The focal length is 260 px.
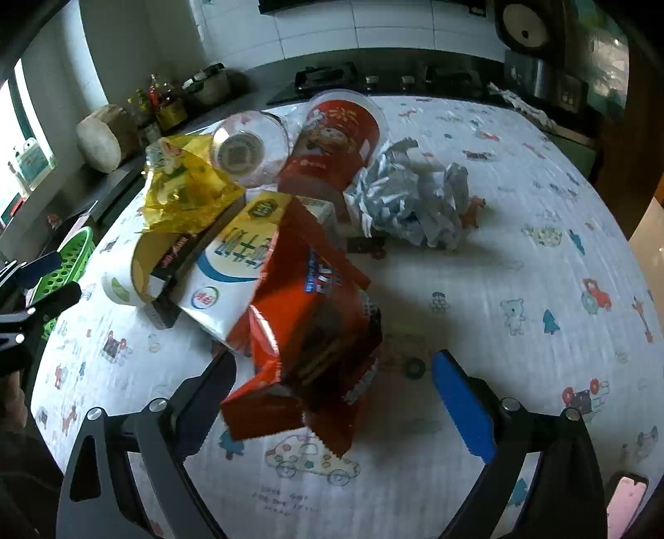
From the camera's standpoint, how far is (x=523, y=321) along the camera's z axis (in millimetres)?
132

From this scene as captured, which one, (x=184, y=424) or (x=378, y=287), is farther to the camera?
(x=378, y=287)

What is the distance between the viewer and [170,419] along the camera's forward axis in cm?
6.1

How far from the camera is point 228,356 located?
10.1 cm

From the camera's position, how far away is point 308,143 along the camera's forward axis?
0.179 m

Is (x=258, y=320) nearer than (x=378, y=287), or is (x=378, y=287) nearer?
(x=258, y=320)

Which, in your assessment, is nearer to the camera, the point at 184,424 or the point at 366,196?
the point at 184,424

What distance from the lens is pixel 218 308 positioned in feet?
0.415

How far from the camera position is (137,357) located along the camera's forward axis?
0.538 feet

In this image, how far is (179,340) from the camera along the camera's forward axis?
168 mm

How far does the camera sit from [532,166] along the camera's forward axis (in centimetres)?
23.3

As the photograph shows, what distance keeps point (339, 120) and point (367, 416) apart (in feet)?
0.724

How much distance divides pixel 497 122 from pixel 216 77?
3.474ft

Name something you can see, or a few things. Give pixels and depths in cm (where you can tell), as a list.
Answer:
- clear cup (249,149)
- milk carton (233,274): 13.9 cm
- orange-red snack bag (307,332): 9.3 cm
- red cup (336,145): 18.1 cm
- green basket (71,257)

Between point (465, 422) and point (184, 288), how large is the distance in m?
0.163

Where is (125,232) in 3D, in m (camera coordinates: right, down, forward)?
(-0.316, -0.077, 0.294)

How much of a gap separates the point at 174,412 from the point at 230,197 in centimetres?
12.4

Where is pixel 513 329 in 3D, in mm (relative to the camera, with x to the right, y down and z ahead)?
(117, 30, 131)
